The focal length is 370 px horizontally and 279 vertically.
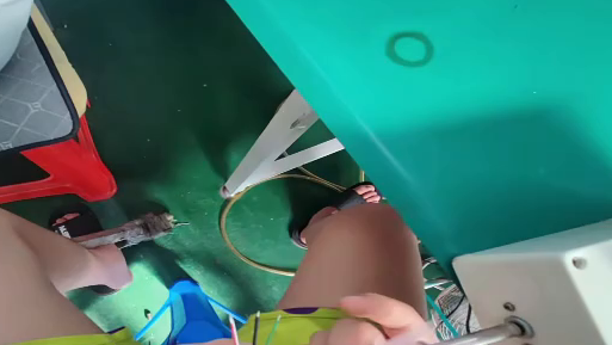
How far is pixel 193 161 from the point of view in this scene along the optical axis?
1.00 metres

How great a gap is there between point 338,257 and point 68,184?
0.62 meters

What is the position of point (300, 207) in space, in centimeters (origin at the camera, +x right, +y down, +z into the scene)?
(-1.9, 13.2, 103.5)

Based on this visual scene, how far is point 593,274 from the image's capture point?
0.16 metres

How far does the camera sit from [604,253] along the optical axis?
16.8 centimetres

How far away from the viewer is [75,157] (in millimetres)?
711

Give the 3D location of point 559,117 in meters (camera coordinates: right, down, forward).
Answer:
(0.156, -0.041, 0.286)

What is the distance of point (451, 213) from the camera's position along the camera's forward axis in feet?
0.77

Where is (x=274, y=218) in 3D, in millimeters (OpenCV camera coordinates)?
(-87, 169, 1007)

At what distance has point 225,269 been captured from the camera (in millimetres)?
908

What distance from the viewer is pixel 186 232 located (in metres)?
0.91

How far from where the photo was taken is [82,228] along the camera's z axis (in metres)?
0.73

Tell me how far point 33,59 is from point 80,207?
1.495 feet

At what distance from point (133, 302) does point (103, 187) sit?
0.39 metres

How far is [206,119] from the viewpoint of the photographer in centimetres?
105.9
